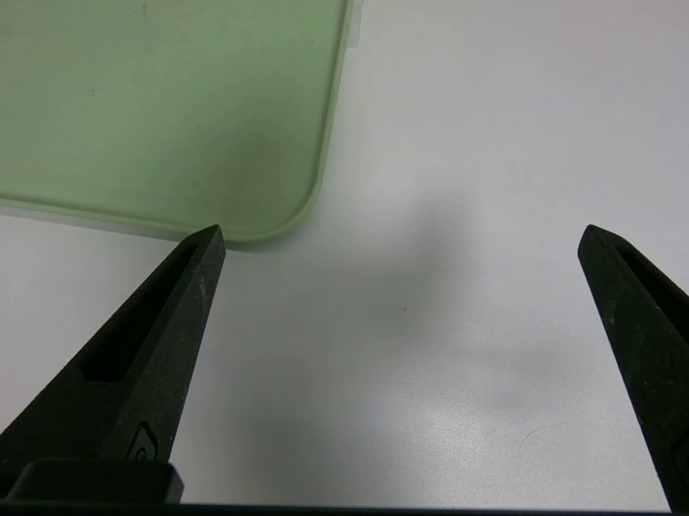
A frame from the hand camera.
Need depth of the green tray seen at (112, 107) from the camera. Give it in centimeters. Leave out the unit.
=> 23.8
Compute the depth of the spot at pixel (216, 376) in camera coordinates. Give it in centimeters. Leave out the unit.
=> 22.0
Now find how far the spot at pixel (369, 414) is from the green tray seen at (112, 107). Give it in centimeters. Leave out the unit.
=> 19.9
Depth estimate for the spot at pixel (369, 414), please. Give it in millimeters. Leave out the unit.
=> 214
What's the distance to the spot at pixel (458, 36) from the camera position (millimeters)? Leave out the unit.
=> 239
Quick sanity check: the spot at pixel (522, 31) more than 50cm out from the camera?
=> No
